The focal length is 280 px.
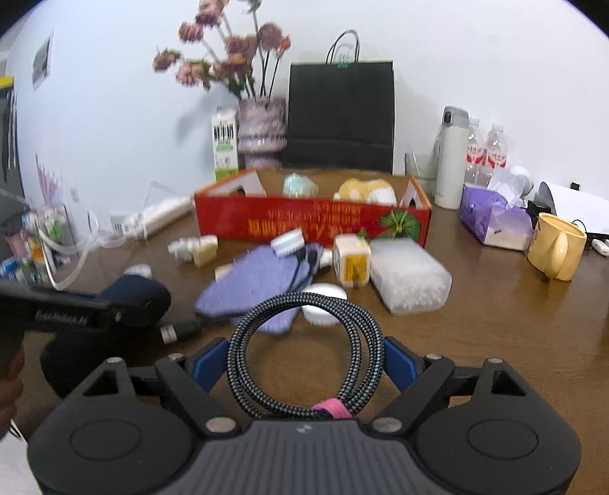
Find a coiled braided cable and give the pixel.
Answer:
(304, 354)

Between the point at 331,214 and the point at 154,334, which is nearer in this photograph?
the point at 154,334

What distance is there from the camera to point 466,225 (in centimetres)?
47.0

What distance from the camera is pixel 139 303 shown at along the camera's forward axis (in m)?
0.183

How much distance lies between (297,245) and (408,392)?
26.6cm

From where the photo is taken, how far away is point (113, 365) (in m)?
0.074

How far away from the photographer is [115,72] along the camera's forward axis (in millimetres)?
741

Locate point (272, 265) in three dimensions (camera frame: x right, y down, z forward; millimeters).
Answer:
(-37, -9, 311)

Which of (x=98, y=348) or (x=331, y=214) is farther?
(x=331, y=214)

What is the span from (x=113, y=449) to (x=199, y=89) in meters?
0.973

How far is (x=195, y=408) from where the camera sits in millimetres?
60

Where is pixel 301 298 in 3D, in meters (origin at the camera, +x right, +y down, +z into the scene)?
(-0.003, 0.013, 0.149)

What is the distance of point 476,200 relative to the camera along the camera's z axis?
42.3 centimetres

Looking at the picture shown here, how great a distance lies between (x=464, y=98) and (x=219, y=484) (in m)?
0.792

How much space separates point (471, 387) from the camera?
0.080 m

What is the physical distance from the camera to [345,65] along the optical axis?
505 mm

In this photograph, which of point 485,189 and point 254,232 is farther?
point 485,189

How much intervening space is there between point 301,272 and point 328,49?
2.100 ft
